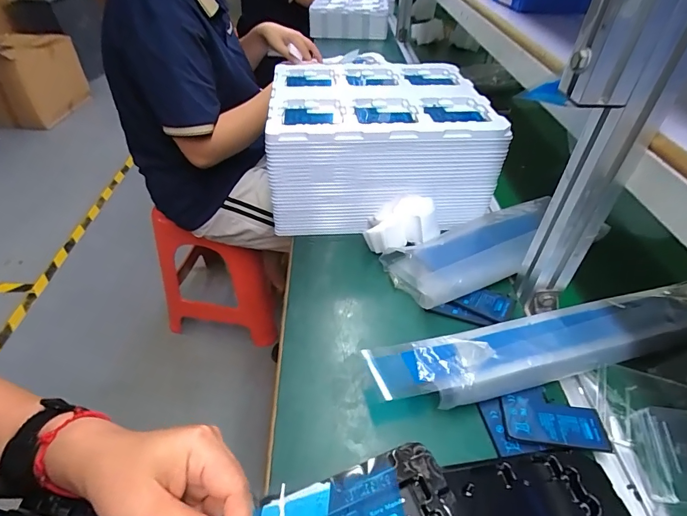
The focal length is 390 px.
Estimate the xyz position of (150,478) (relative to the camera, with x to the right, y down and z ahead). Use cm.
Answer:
(-11.7, 13.3, 23.5)

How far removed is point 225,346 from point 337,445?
1.07 m

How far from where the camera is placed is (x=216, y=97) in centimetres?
73.5

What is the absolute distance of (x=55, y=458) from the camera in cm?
25.8

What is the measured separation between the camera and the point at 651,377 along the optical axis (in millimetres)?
382

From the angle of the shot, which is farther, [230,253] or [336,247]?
[230,253]

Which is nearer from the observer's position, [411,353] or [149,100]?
[411,353]

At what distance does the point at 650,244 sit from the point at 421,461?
2.130 feet

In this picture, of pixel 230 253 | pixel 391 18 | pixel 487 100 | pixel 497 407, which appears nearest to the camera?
pixel 497 407

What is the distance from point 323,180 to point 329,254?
11.3 cm

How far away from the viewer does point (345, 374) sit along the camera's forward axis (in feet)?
1.34

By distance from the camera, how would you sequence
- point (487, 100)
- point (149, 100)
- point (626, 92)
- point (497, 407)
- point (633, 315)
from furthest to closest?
1. point (149, 100)
2. point (487, 100)
3. point (633, 315)
4. point (497, 407)
5. point (626, 92)

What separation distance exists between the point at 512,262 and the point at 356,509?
0.33 meters

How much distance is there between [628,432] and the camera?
360 millimetres

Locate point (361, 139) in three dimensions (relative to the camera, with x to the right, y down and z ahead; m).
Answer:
(0.022, -0.145, 0.474)

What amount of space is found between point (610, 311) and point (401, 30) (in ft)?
3.87

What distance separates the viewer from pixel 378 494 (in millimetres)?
308

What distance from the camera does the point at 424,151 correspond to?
1.625 ft

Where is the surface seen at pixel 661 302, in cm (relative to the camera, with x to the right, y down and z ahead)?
(36.2, 5.1, 44.2)

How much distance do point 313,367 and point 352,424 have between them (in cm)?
7.2

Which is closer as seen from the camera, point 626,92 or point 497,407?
point 626,92

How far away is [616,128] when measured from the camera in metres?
0.33

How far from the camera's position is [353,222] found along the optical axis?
1.844ft
